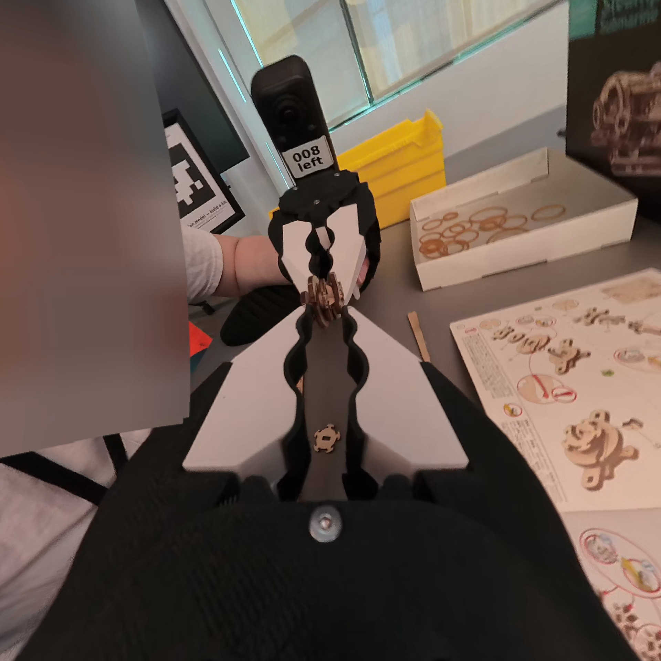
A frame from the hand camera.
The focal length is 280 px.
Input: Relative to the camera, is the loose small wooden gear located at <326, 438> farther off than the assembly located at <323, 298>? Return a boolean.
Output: True
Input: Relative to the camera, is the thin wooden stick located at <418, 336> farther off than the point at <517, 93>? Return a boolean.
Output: False
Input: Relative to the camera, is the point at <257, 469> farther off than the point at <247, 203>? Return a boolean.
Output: False
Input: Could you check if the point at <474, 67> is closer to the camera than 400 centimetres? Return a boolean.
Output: True
